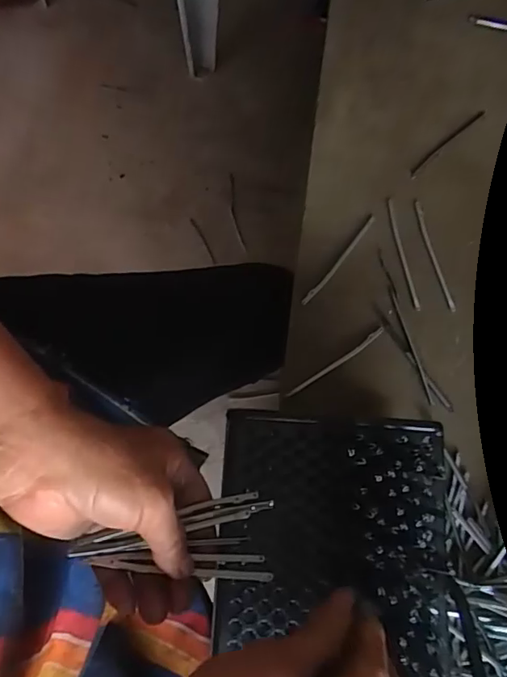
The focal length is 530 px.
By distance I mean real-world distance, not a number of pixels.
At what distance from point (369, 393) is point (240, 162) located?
0.750 meters

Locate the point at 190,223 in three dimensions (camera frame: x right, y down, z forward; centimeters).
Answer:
(-12.4, -22.5, 103.5)

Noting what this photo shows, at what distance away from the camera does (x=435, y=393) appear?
1.503 ft

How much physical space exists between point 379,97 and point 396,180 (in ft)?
0.304

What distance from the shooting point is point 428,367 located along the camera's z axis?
462 millimetres

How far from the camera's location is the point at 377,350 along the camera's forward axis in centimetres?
46.1

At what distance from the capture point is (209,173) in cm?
106.1

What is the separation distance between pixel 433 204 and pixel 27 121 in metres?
0.831

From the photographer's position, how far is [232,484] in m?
0.347

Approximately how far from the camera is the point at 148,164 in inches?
40.74

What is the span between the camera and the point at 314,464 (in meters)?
0.354

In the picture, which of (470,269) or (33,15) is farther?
(33,15)

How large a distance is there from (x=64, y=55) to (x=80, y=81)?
55 millimetres

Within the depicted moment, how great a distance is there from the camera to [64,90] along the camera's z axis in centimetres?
102.1

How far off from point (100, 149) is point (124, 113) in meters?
0.087

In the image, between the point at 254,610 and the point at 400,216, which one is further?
the point at 400,216

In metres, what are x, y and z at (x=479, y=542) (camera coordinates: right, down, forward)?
(0.184, 0.166, 0.431)

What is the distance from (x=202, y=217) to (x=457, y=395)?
699mm

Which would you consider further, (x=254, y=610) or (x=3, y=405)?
(x=254, y=610)

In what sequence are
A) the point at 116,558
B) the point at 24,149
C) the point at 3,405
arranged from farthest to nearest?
the point at 24,149 > the point at 116,558 > the point at 3,405

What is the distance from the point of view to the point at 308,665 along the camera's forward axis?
0.816 feet

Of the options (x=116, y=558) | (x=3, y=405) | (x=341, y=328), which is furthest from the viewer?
(x=341, y=328)

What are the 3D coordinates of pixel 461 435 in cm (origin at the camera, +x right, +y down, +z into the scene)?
(17.7, 8.3, 45.2)
